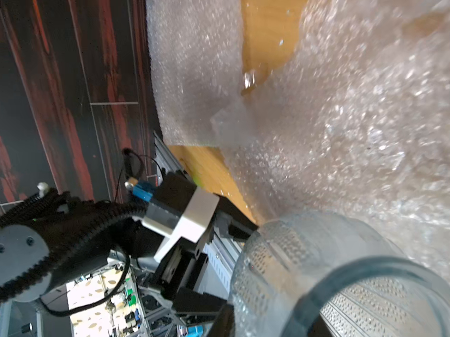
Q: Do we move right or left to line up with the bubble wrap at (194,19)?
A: left
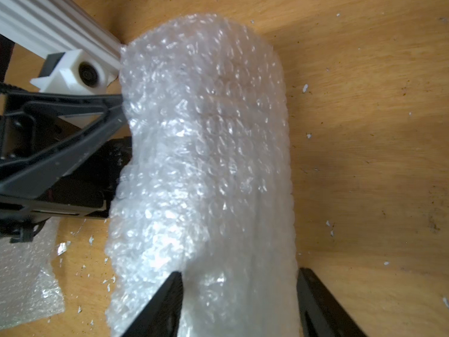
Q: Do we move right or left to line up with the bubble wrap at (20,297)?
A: left
